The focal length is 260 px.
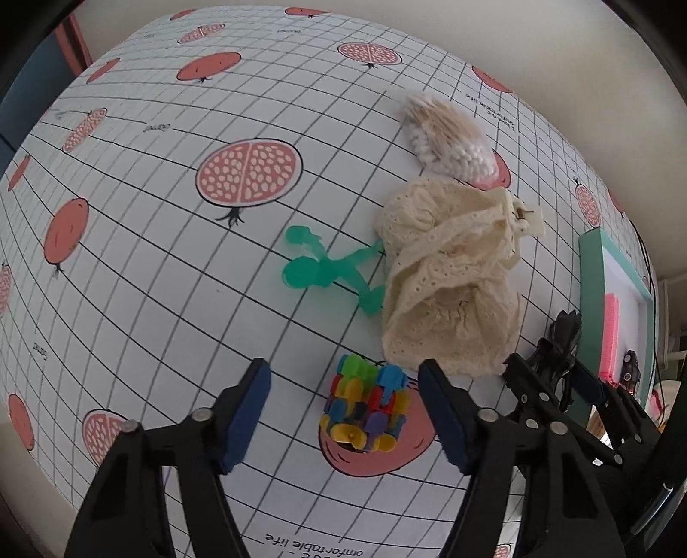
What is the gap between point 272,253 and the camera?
14.6 centimetres

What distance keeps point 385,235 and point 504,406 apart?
0.143 meters

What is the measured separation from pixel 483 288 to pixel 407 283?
3.9cm

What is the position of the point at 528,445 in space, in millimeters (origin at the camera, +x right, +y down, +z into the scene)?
(61, 49, 59)

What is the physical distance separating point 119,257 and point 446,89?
1.102ft

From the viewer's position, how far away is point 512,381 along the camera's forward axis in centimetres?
13.4

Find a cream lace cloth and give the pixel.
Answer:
(447, 292)

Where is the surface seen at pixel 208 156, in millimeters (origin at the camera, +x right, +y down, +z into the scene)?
(-95, -99, 152)

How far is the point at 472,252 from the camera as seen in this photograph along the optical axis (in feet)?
0.373

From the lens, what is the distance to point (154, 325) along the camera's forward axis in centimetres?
12.8

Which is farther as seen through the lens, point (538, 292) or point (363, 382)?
point (538, 292)

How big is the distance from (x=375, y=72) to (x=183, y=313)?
0.892ft

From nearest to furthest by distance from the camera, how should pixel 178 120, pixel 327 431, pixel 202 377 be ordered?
pixel 327 431 → pixel 202 377 → pixel 178 120

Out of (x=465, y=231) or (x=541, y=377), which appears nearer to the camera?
(x=465, y=231)

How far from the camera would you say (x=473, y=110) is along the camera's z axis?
0.662ft

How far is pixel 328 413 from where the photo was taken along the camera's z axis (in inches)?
4.33

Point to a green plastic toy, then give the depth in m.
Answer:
[326,271], 0.127 m

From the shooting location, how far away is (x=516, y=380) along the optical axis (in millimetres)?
130

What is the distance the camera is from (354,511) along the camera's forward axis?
0.123m
